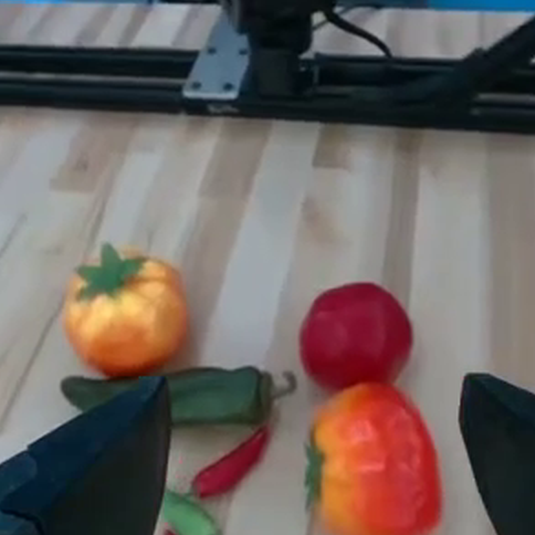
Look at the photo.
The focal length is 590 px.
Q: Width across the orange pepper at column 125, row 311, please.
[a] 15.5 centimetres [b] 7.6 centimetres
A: [b] 7.6 centimetres
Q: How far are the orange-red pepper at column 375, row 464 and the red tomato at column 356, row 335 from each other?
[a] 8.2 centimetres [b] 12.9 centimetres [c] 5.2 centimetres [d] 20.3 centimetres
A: [a] 8.2 centimetres
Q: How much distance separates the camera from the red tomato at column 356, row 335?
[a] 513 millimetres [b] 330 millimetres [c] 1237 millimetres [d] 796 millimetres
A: [b] 330 millimetres
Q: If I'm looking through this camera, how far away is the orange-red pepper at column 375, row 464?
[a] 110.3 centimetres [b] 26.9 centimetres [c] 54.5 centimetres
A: [b] 26.9 centimetres
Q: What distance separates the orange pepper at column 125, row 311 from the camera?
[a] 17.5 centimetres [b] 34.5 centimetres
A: [b] 34.5 centimetres
